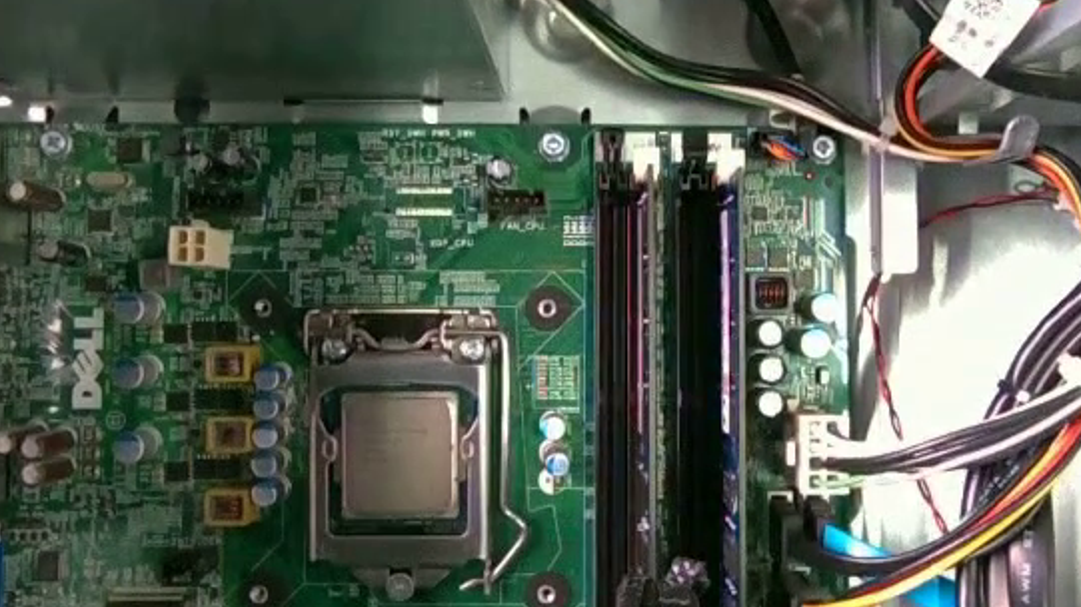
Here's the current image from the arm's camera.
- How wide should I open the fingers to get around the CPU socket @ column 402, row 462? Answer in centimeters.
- 5cm.
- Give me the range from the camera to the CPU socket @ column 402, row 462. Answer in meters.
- 0.20m.
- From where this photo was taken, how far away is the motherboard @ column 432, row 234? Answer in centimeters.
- 21cm.
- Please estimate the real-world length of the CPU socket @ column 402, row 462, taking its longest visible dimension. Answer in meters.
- 0.07m.
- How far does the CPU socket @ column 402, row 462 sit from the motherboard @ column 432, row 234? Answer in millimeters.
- 60mm.
